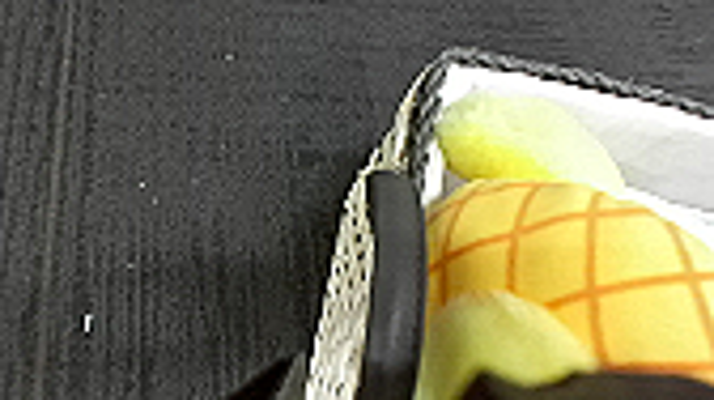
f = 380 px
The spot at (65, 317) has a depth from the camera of 263 mm.
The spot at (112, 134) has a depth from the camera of 313 mm.
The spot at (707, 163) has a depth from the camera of 241 mm.
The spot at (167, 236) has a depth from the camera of 297 mm.
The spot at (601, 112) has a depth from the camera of 214 mm.
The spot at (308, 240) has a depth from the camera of 322 mm.
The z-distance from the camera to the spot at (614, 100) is 213 mm.
